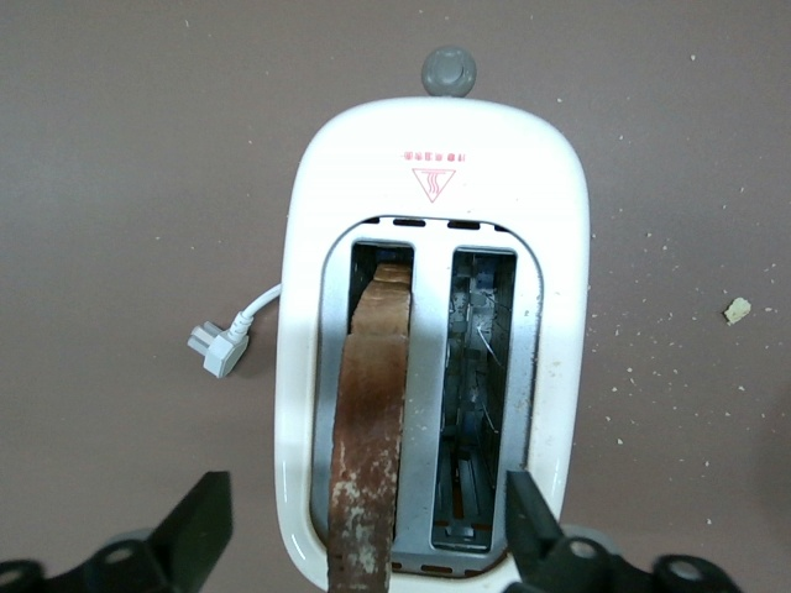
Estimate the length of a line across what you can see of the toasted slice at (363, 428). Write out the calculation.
Physical span ≈ 1.7 cm
Edges: (335, 426), (400, 431)
Apparent span = √((400 − 335)² + (431 − 426)²) = 65 px
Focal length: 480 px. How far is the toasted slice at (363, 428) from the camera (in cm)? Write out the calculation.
Distance = focal length × physical span / apparent span = 480 × 1.7 / 65 = 12.6 cm
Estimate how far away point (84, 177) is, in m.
0.367
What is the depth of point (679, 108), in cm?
33.2
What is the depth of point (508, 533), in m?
0.143
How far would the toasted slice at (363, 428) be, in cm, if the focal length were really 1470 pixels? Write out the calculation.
Distance = focal length × physical span / apparent span = 1470 × 1.7 / 65 = 38.4 cm
